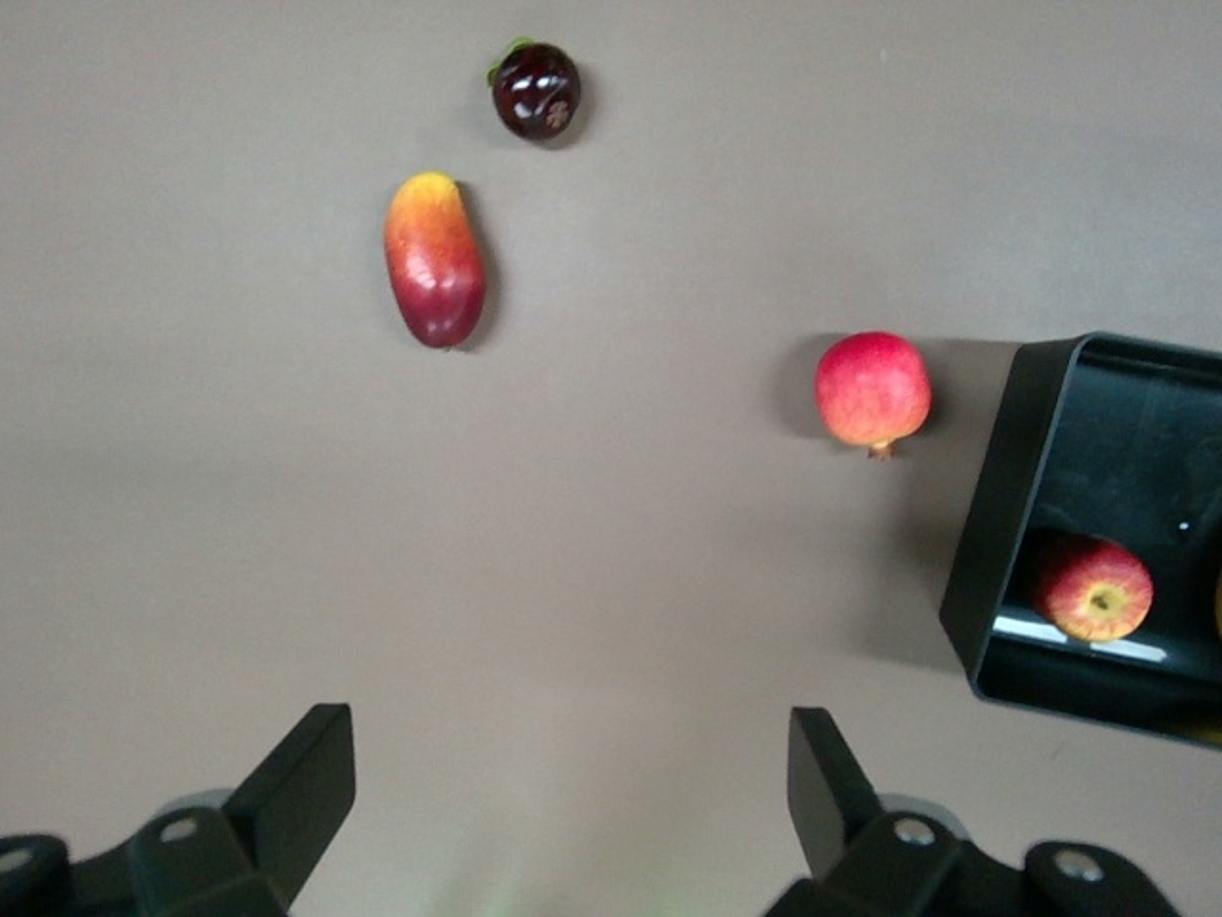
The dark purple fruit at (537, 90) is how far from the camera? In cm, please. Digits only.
48

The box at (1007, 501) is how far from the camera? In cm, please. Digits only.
49

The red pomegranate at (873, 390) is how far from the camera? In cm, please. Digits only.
48

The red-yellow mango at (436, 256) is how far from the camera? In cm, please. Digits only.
51

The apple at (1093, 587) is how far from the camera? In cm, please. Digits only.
49

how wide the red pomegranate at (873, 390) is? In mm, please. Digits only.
76

